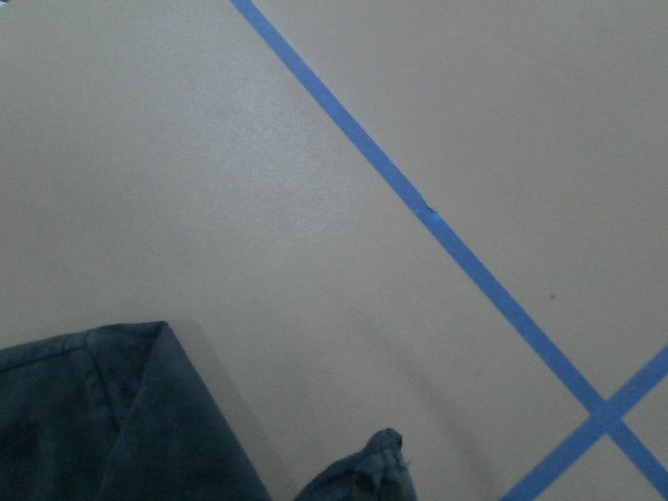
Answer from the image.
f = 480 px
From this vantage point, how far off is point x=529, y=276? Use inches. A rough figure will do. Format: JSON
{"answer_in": 10}
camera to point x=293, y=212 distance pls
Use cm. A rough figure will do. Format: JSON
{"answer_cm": 26}
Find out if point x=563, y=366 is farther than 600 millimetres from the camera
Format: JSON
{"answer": false}
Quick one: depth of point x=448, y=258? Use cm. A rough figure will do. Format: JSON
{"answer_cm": 25}
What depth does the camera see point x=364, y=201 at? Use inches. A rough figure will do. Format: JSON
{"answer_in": 10}
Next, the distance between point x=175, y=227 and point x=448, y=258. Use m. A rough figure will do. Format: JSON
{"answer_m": 0.15}
